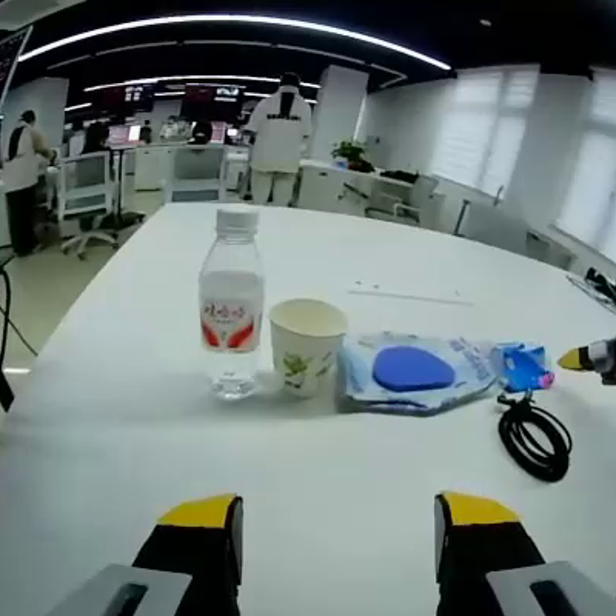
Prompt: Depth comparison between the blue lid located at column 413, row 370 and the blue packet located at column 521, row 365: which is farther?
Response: The blue packet

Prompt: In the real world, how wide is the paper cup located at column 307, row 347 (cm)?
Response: 6.1 cm

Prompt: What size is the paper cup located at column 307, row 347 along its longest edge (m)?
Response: 0.099 m

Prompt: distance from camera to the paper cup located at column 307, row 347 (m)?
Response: 0.282 m

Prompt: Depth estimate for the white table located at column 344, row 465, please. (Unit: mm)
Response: 272 mm

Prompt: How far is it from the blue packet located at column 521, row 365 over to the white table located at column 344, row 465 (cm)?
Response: 34.6 cm

